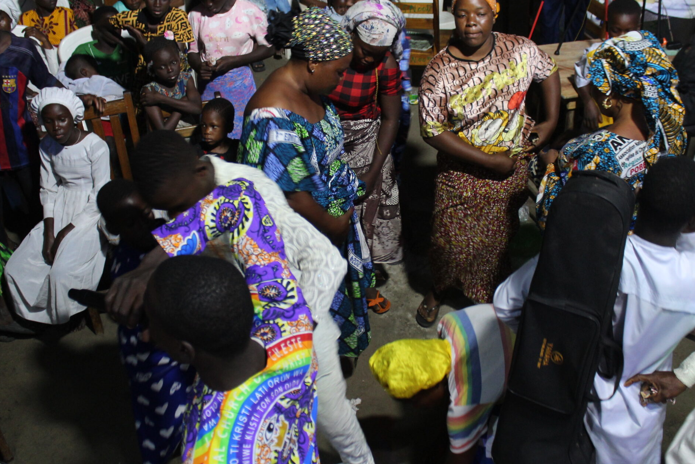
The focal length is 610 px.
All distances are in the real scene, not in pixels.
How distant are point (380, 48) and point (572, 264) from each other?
1.85 meters

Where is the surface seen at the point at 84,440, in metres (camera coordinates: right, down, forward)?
(-1.27, 1.00, 2.99)

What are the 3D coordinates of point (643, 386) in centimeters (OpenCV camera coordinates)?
(87, 45, 181)

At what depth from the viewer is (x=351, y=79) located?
125 inches

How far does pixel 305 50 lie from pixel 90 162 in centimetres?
179

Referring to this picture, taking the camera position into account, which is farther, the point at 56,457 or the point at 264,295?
the point at 56,457

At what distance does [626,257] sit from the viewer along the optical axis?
171 centimetres

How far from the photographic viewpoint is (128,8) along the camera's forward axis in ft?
18.0

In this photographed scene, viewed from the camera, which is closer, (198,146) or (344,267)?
(344,267)

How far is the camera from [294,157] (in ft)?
7.32

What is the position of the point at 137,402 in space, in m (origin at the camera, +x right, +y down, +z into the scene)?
(-0.73, 0.59, 2.15)

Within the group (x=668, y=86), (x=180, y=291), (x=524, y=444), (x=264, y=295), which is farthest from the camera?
(x=668, y=86)

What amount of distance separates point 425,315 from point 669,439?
1336 mm

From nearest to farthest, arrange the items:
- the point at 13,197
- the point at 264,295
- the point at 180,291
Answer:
the point at 180,291 → the point at 264,295 → the point at 13,197

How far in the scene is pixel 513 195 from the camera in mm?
3114

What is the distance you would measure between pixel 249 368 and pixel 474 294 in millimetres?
2174

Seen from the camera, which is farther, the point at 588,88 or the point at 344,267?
the point at 588,88

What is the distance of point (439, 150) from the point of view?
3.12 meters

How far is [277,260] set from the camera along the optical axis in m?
1.61

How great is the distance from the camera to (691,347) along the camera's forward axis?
3.24 m

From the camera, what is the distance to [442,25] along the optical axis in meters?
6.35

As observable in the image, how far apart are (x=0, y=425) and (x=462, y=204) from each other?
2569mm

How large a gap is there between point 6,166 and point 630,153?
11.7ft
